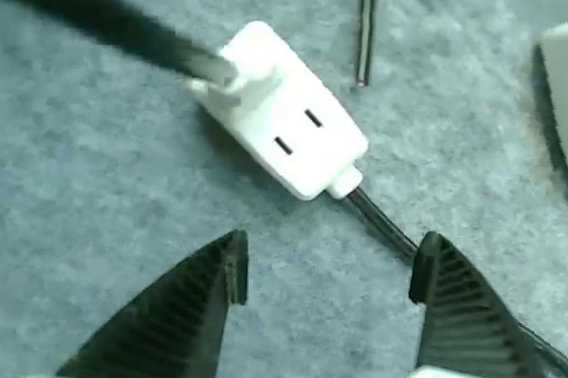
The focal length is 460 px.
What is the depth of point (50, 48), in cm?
14.5
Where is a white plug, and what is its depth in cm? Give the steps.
Position in the image: (278, 110)
Edge pixels: (251, 154), (322, 85)
Span in the image = sqrt((322 - 251)^2 + (154 - 85)^2) = 99 px
Real span ≈ 2.8 cm
Depth = focal length * real span / span in the image = 460 * 2.8 / 99 = 13.0 cm
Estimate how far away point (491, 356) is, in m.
0.086
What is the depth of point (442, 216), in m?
0.159
